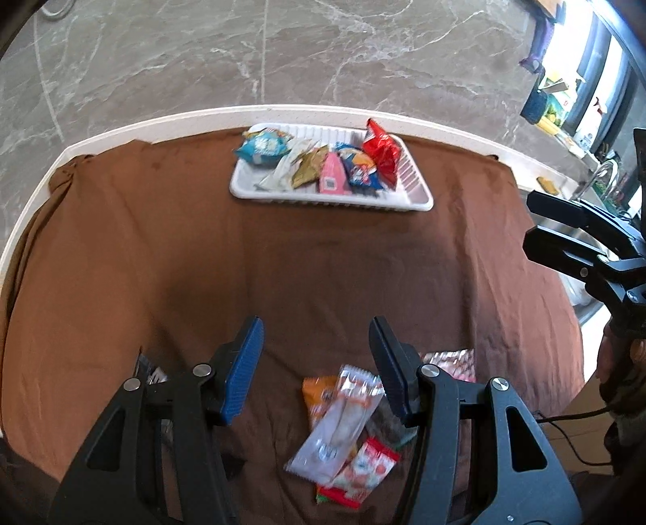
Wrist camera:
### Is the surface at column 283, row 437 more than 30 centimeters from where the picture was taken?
no

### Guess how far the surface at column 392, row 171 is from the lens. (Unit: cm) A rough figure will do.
Looks like 36 centimeters.

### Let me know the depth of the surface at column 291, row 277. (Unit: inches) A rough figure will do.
The depth is 11 inches.

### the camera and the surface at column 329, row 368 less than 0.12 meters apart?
no

